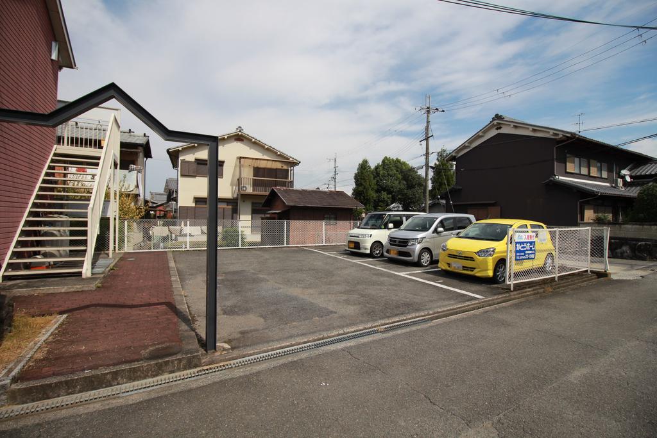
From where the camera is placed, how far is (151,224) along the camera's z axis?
13.6 metres

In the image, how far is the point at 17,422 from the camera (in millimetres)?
2619

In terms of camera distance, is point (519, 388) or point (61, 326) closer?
point (519, 388)

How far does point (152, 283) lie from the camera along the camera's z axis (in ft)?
23.3

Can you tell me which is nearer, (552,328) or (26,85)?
(552,328)

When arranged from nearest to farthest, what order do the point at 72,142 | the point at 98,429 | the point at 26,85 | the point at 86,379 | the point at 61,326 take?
the point at 98,429 < the point at 86,379 < the point at 61,326 < the point at 26,85 < the point at 72,142

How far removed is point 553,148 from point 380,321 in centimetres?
1800

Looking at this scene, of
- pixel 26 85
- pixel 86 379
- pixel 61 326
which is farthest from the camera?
pixel 26 85

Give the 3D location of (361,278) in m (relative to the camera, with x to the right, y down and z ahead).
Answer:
(0.88, 1.59, 8.59)

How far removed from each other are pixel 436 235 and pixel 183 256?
9610 millimetres

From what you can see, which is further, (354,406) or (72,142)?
(72,142)

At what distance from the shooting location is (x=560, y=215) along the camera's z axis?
1739 cm

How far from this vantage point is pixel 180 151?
22312 millimetres

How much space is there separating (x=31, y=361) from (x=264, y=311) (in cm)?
304

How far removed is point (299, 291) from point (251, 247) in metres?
9.54

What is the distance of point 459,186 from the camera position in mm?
23109

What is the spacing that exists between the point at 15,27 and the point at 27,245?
4880mm

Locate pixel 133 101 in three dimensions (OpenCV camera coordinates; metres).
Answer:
(-2.15, -1.30, 3.54)

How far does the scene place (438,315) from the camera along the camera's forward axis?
564 centimetres

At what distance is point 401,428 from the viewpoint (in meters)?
2.57

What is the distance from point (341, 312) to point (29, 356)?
4042 millimetres

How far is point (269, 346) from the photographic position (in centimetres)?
418

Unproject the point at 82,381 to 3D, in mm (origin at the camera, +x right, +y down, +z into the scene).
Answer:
(-2343, 1552, 3070)
